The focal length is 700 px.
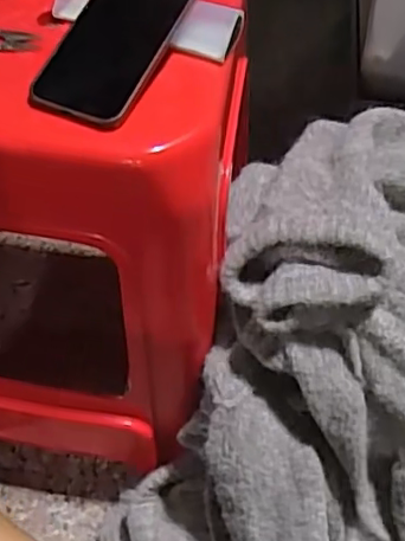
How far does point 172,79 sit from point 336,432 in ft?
1.056

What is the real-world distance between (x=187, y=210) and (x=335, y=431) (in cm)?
23.4

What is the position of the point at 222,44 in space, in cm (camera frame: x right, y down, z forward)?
(1.4, -17.4, 53.2)

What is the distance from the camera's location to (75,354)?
0.918 meters

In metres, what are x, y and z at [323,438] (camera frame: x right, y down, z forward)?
(0.103, 0.144, 0.623)

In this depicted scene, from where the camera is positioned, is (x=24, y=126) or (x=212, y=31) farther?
(x=212, y=31)

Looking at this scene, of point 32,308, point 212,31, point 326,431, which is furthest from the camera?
point 32,308

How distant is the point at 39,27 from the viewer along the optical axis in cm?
55.3

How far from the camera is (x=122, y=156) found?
47.7 cm

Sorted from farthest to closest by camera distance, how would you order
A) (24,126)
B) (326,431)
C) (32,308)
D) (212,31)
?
(32,308)
(326,431)
(212,31)
(24,126)

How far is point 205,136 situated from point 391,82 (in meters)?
0.542

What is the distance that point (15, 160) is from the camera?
0.472m

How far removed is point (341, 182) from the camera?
1.960ft

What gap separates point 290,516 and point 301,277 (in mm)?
222

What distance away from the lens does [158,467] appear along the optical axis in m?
0.742

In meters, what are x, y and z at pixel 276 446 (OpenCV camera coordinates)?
(0.064, 0.155, 0.636)

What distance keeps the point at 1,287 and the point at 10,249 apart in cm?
6.8

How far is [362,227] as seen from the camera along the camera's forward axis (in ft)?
1.829

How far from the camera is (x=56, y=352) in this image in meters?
0.920

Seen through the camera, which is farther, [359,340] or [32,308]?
[32,308]

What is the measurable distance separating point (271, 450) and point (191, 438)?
94 millimetres

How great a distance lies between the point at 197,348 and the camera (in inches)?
25.74

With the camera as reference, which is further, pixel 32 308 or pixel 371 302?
pixel 32 308
